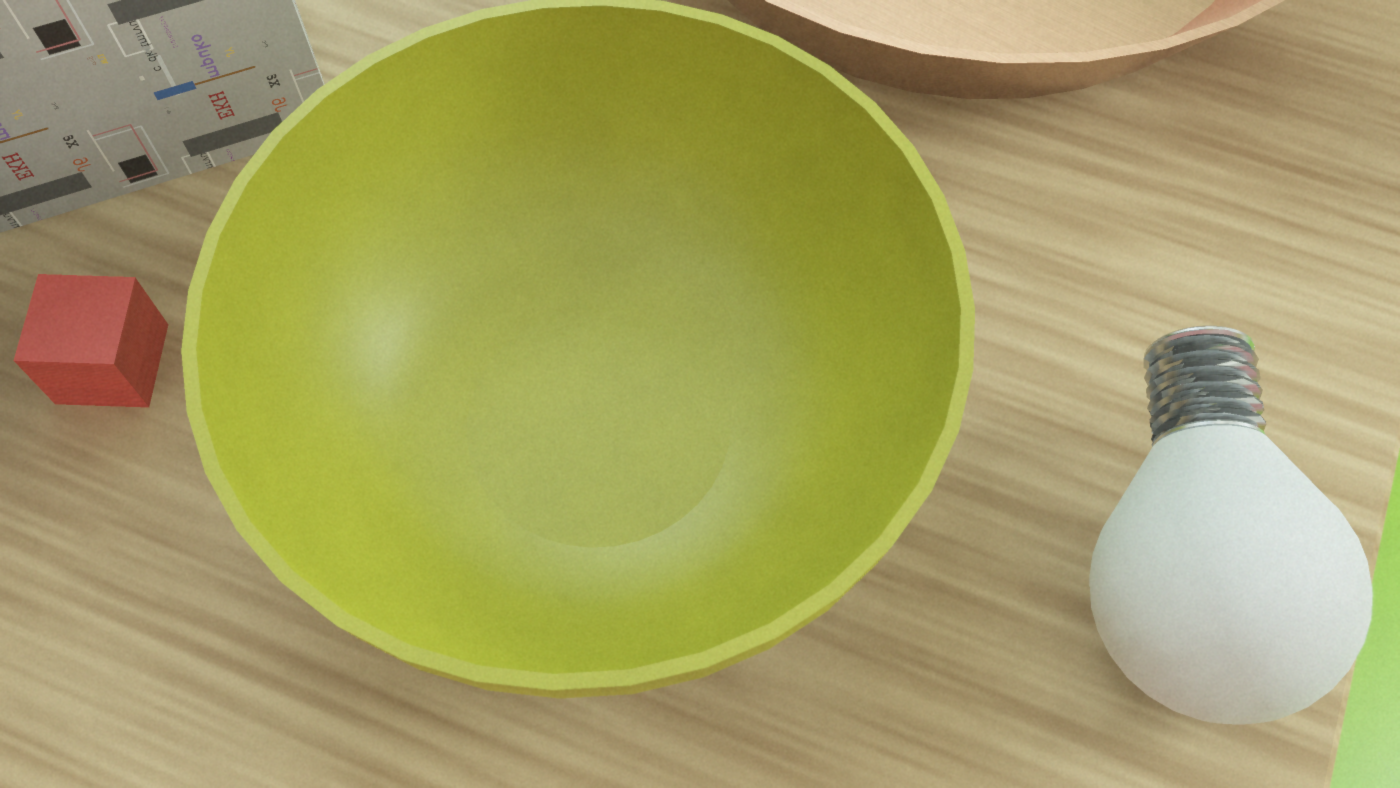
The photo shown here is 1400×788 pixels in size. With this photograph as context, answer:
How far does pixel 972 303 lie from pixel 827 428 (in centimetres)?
5.7

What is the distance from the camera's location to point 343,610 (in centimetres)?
26.4

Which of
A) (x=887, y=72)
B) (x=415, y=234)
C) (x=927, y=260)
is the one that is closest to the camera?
(x=927, y=260)

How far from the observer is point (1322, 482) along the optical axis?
1.142ft

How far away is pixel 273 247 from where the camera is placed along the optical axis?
0.321 metres

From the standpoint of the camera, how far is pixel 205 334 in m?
0.294

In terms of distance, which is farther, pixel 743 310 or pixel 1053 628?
pixel 743 310

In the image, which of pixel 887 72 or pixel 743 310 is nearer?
pixel 743 310

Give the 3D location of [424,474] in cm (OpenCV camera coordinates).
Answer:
(-6.7, 2.0, 34.1)

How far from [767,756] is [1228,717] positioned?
10.0 centimetres

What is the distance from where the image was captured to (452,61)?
1.096 ft

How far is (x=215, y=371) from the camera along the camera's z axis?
0.297 meters

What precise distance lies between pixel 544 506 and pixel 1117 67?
190mm

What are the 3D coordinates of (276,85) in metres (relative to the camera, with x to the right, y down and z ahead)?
(-0.113, -0.082, 0.370)

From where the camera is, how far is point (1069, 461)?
13.79 inches

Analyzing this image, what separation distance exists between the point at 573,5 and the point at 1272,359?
0.658 feet

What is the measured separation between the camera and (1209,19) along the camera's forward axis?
389 mm
